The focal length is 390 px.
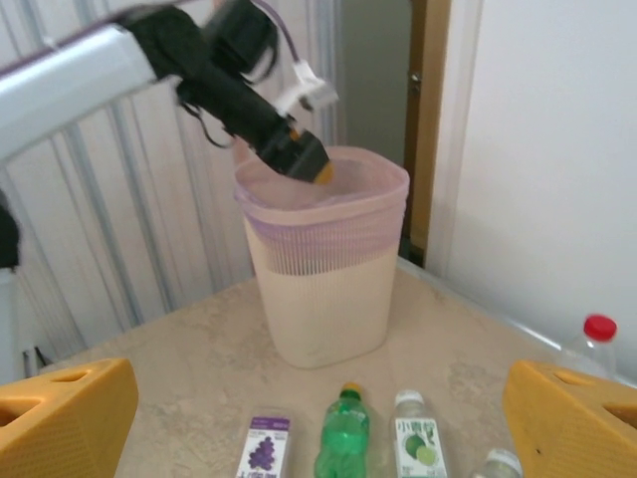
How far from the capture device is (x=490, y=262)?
82.1cm

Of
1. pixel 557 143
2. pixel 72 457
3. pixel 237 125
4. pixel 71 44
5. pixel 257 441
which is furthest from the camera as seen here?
pixel 557 143

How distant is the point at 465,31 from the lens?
0.697 m

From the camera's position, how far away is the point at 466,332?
0.710m

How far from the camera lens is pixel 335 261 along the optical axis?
53.5 centimetres

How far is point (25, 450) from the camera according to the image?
0.062 m

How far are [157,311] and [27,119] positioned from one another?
0.593 metres

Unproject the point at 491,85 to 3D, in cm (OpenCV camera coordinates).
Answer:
(31.3, -27.1, 69.6)

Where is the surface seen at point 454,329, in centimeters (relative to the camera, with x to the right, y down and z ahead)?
(25.4, 16.9, 71.7)

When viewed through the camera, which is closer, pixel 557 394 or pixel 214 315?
pixel 557 394

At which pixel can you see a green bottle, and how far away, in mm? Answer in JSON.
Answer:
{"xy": [343, 438], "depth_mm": 489}

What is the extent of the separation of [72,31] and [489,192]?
2.534 ft

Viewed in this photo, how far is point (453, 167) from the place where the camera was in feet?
2.690

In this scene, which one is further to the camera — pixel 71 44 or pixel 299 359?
pixel 299 359

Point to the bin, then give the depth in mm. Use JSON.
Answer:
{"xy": [329, 289], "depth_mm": 563}

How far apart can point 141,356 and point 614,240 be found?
818 millimetres

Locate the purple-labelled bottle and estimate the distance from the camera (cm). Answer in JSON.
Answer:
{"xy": [265, 448], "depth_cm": 49.1}

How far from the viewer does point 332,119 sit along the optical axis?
0.935 metres

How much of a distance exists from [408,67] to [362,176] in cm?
178.1

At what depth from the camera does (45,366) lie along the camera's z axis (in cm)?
72.6
